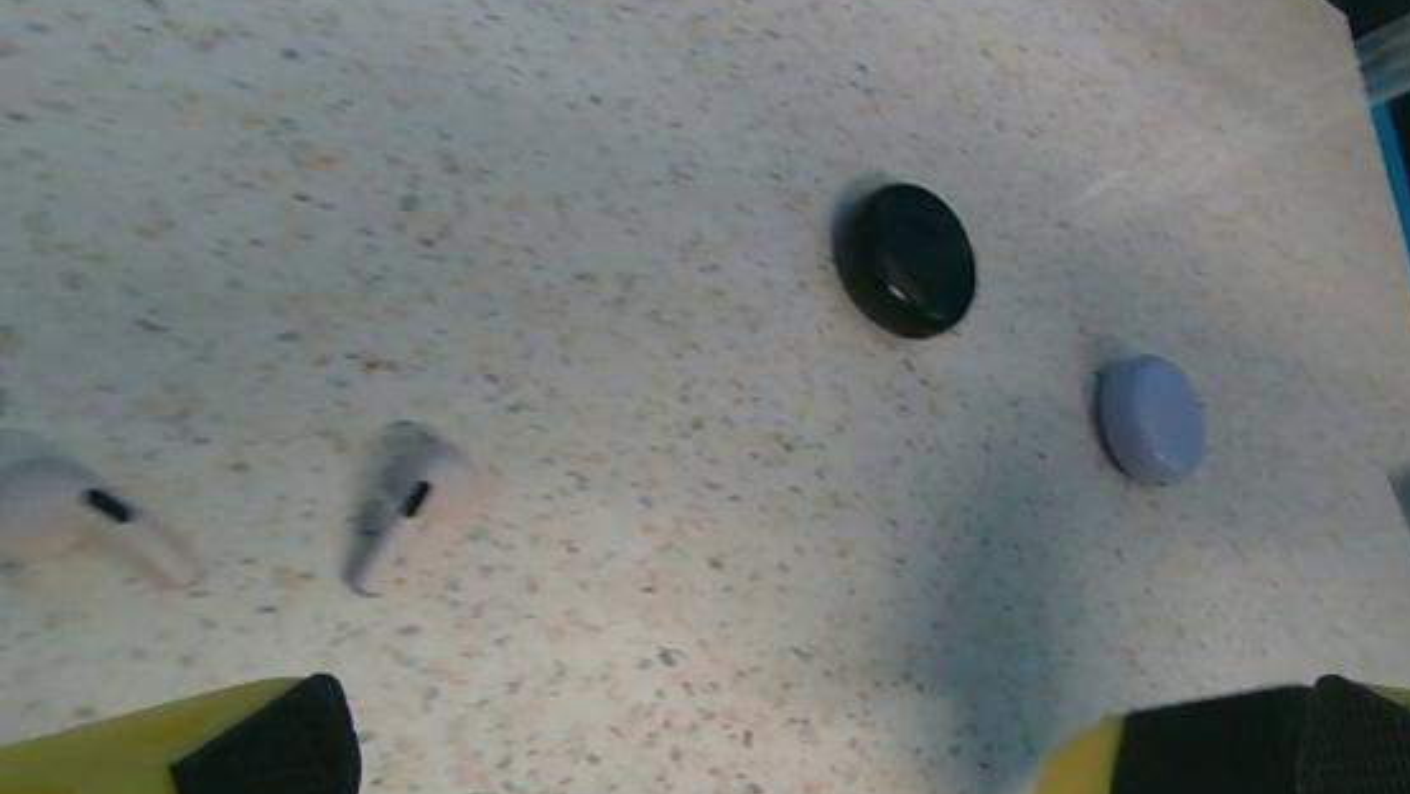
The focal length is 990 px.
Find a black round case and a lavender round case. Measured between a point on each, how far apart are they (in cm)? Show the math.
Black round case: at (907, 258), depth ≈ 29.4 cm
Lavender round case: at (1149, 421), depth ≈ 35.6 cm
Difference across the image ≈ 10.6 cm
Depth difference = 35.6 − 29.4 = 6.2 cm
Total distance = √(difference across the image² + depth difference²) = √(10.6² + 6.2²) = 12.3 cm
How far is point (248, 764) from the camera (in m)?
0.08
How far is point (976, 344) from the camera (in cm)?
33.5
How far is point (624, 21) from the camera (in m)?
0.28
